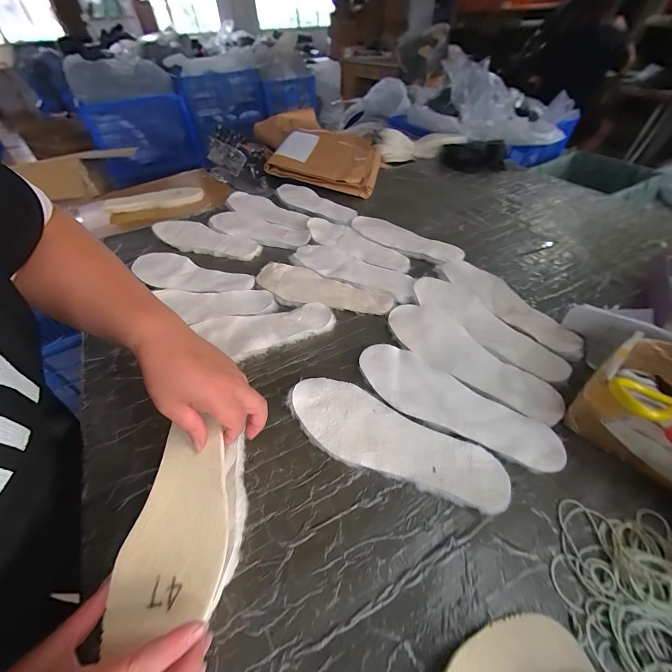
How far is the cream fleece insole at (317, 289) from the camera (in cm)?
54.3
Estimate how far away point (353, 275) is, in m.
0.58
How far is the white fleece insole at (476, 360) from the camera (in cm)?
43.6
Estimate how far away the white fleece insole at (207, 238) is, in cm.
67.3
